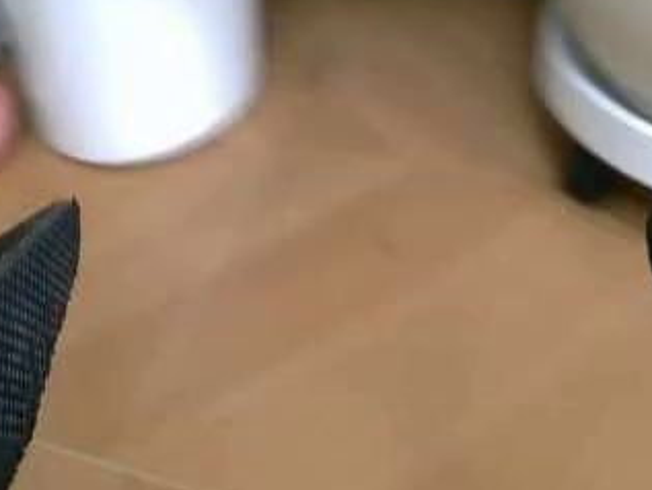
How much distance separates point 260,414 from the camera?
24.62 inches

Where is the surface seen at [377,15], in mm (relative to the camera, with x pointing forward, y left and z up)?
(1080, -82, 283)

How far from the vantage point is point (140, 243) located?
78.4 cm

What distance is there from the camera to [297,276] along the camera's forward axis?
2.405 feet

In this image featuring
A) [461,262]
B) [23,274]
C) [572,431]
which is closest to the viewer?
[23,274]

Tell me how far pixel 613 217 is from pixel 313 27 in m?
0.53

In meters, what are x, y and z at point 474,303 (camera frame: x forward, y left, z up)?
(0.689, -0.151, -0.045)

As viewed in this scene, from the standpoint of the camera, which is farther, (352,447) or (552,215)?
(552,215)

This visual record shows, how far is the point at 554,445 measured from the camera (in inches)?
23.04

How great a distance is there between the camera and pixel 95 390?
657 millimetres

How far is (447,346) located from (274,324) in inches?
6.96

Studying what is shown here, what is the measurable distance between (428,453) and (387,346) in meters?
0.10

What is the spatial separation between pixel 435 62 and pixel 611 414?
50.0 centimetres

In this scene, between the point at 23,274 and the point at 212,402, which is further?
the point at 212,402

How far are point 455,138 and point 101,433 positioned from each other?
50.9cm

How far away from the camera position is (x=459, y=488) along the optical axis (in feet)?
1.86

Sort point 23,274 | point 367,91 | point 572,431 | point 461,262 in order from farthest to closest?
point 367,91
point 461,262
point 572,431
point 23,274

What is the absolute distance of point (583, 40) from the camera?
71.5 centimetres

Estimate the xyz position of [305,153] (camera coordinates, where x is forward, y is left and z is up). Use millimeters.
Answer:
(869, 29, 91)

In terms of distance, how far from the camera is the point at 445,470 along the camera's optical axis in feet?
1.90

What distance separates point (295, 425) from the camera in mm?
617

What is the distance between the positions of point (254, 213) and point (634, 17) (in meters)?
0.44

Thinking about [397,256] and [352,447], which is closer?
[352,447]
